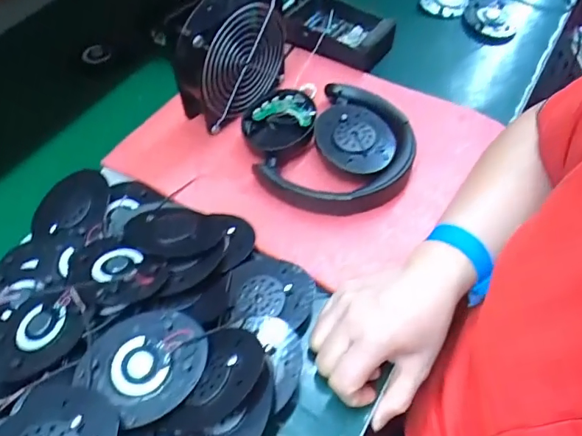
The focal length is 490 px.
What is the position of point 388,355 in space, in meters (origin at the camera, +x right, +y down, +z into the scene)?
(0.066, 0.094, 0.331)

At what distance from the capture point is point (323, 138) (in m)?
0.48

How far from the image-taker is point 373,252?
419 millimetres

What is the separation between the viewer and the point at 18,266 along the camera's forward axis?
0.41 m

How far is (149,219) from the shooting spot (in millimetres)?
419

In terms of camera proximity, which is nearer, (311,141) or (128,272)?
(128,272)

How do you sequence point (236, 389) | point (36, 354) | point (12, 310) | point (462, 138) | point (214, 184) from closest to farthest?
point (236, 389) → point (36, 354) → point (12, 310) → point (214, 184) → point (462, 138)

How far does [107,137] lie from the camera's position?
0.62m

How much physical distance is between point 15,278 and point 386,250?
1.009ft

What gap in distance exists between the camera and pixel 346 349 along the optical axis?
13.30 inches

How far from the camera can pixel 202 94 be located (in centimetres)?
47.1

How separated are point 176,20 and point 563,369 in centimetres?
39.5

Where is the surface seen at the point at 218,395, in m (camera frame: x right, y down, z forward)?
(-0.046, 0.112, 0.306)

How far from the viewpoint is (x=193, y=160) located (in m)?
0.48

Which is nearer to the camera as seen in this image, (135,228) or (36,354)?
(36,354)

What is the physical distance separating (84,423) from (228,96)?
12.61 inches

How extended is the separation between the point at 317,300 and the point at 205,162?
7.08 inches

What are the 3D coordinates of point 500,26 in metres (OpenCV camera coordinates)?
(0.270, -0.248, 0.626)

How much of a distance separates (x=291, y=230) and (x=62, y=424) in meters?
0.23

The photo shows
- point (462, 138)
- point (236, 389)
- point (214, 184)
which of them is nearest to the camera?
point (236, 389)

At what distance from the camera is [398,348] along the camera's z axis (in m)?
0.33

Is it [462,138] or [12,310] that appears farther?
[462,138]

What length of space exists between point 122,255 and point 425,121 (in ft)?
1.10
